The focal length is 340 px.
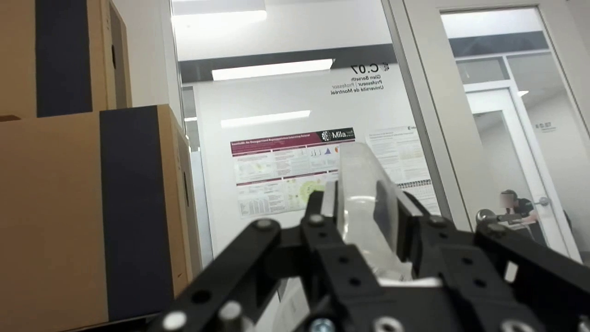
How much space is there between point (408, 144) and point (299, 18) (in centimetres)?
120.3

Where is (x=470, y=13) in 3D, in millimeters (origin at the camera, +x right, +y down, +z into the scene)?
(1384, -1206, 2663)

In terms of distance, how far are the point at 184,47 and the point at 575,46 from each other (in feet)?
9.518

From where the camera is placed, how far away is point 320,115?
235.5cm

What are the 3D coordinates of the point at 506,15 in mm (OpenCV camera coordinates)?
(1692, -1205, 2704)

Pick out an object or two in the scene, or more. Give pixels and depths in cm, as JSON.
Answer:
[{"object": "jar", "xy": [364, 221], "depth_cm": 15.0}]

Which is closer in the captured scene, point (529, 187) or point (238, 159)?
point (238, 159)

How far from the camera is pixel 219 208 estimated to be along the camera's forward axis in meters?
2.133

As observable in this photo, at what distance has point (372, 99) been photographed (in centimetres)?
243.0

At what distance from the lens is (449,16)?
2631mm

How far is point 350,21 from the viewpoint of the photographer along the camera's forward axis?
2.525 meters

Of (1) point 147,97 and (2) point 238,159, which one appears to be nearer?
(1) point 147,97

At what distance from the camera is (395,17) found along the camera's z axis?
228.5 centimetres

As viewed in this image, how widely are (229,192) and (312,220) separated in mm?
2088

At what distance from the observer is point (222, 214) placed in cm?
213.0

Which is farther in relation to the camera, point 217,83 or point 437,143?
point 217,83

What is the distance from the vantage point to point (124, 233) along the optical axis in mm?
837

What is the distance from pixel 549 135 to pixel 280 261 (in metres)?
3.155
